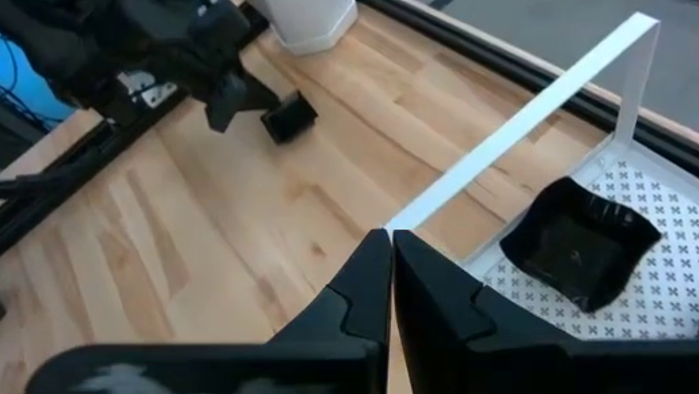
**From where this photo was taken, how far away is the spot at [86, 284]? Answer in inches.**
22.1 in.

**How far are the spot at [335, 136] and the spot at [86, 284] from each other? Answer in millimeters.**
About 365 mm.

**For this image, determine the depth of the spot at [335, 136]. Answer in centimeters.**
It's 52.9 cm away.

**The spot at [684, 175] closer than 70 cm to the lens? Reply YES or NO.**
YES

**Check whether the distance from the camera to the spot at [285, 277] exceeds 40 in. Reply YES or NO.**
NO

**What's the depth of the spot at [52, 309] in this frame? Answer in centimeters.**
Estimated at 56.3 cm.

